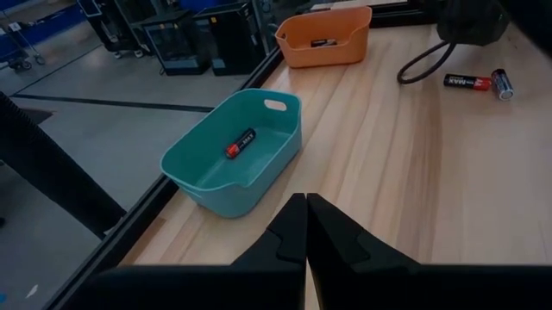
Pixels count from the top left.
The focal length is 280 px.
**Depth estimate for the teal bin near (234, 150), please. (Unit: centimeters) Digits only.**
34.8

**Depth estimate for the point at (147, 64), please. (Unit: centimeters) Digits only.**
320.5

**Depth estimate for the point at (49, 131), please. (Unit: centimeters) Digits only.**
252.2

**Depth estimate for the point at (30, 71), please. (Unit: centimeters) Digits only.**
400.4

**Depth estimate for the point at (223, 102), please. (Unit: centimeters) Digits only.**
33.8

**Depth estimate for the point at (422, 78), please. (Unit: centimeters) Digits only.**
37.4

